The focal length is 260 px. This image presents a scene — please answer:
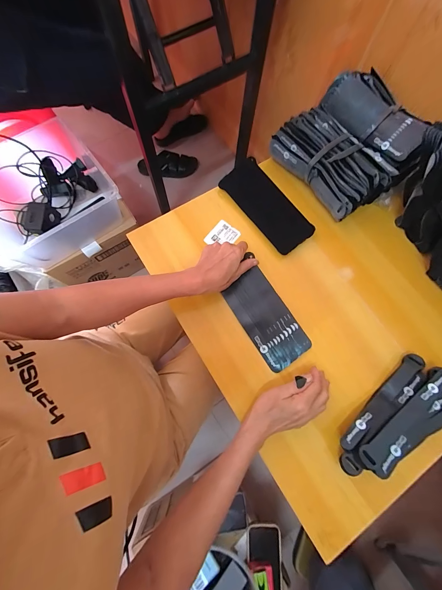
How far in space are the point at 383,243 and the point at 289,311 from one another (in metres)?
0.24

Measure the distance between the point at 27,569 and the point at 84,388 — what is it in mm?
141

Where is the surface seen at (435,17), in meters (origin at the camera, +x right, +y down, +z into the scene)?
(0.360, -0.466, 0.404)

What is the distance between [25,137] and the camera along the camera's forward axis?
2.048 ft

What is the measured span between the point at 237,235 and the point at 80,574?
0.46 metres

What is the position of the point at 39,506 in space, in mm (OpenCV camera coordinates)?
(-126, 145, 185)

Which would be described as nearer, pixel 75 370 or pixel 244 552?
pixel 75 370

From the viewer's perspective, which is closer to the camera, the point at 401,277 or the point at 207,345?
the point at 207,345

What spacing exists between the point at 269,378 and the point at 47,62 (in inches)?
32.71

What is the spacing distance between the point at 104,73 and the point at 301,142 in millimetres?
559

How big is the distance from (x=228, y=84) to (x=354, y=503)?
4.683ft

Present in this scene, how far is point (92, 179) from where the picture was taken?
2.449 ft

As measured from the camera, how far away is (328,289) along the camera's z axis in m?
0.47

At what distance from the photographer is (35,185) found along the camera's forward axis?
709 millimetres

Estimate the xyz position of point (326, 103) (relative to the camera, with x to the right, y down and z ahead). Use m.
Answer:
(0.214, -0.391, 0.498)

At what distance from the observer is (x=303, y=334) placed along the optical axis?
1.482 feet

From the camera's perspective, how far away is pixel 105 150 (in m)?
1.21

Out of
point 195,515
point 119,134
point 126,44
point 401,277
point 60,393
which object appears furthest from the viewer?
point 119,134

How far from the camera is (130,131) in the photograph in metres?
1.12

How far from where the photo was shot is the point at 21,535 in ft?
0.55

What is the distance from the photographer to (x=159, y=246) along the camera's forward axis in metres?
0.49

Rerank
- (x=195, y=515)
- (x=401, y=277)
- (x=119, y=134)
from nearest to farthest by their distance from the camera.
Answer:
(x=195, y=515) < (x=401, y=277) < (x=119, y=134)

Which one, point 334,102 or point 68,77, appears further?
point 68,77
